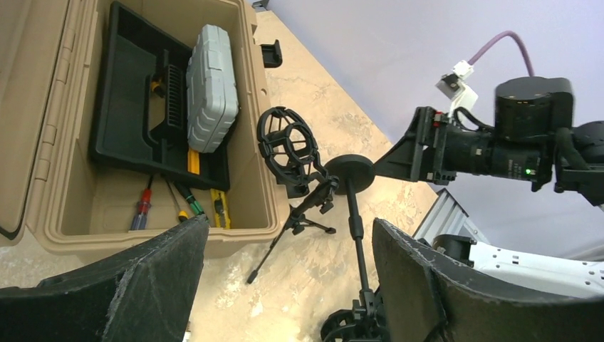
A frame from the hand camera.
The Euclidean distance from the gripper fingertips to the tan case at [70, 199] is 0.27 m.
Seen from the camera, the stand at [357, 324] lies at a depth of 0.45 m.
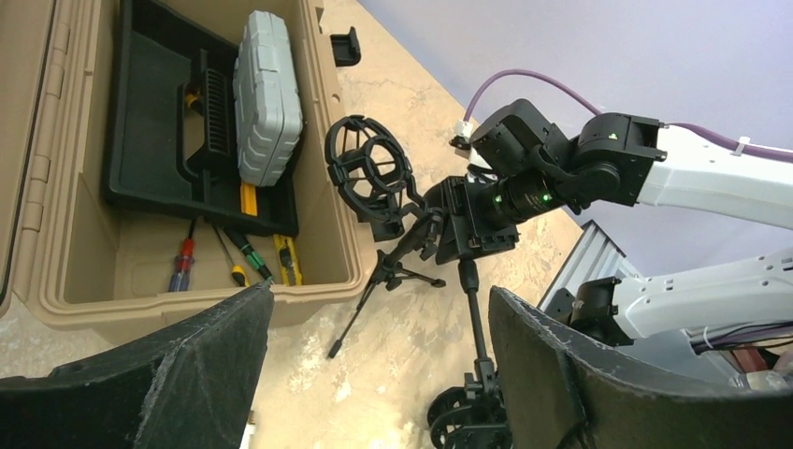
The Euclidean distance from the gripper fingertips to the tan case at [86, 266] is 0.29 m.
